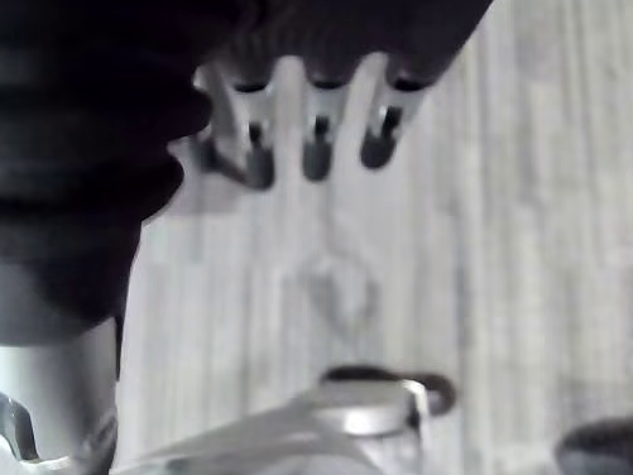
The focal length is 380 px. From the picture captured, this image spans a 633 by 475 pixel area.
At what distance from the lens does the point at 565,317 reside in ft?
1.95

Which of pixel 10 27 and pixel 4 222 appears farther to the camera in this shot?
pixel 4 222

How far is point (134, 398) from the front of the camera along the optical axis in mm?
645

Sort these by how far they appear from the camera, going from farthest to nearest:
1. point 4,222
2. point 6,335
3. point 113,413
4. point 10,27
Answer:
1. point 113,413
2. point 6,335
3. point 4,222
4. point 10,27

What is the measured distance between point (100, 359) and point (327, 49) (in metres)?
0.11

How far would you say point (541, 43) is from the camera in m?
0.65

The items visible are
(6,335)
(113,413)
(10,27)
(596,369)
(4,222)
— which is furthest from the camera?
(596,369)

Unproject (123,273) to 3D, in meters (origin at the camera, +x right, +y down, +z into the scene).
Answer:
(-0.049, 0.009, 0.094)

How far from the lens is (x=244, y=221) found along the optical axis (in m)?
0.66

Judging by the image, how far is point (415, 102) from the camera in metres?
0.13

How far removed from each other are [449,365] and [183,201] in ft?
1.71

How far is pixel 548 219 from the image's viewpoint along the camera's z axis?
24.22 inches

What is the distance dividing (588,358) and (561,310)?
0.246 feet

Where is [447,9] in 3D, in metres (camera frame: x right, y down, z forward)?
(0.026, -0.045, 0.076)

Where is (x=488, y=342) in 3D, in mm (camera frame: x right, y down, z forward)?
(260, 160, 602)

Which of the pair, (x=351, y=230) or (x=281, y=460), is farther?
(x=351, y=230)

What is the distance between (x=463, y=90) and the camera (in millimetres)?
660

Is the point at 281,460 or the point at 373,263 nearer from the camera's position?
the point at 281,460

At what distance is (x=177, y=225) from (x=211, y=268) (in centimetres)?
10.3

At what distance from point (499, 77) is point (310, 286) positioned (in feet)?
1.54

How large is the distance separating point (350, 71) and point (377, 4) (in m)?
0.03

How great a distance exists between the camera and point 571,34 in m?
0.65

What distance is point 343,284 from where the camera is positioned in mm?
627
